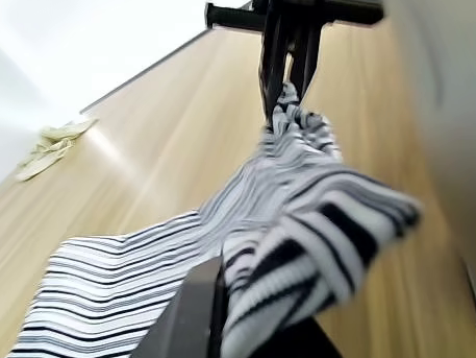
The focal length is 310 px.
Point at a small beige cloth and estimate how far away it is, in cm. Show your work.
Position in the image: (56, 139)
Edges: (18, 180), (71, 122)
Size in the image = sqrt((71 - 18)**2 + (180 - 122)**2) = 79 px
Actual size ~ 20.6 cm
Distance = focal length * actual size / size in the image = 310 * 20.6 / 79 = 80.8 cm
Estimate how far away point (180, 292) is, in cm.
7.2
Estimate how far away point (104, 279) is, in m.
0.30
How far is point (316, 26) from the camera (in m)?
0.21
